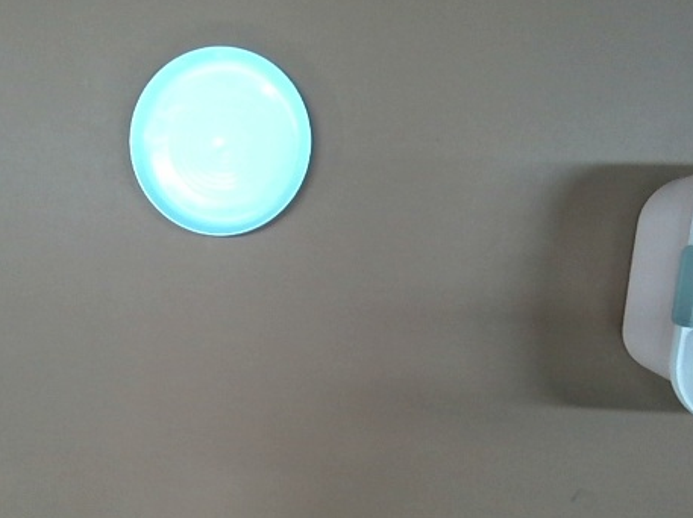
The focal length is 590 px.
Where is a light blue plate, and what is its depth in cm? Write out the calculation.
Position in the image: (220, 124)
Edges: (220, 47), (220, 235)
Size in pixels = 235 − 47 = 188 px
Physical size ≈ 18.4 cm
Depth = focal length × physical size ÷ size in pixels = 590 × 18.4 ÷ 188 = 57.7 cm
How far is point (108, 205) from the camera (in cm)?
62.9
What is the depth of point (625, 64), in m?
0.572
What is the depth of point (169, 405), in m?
0.666
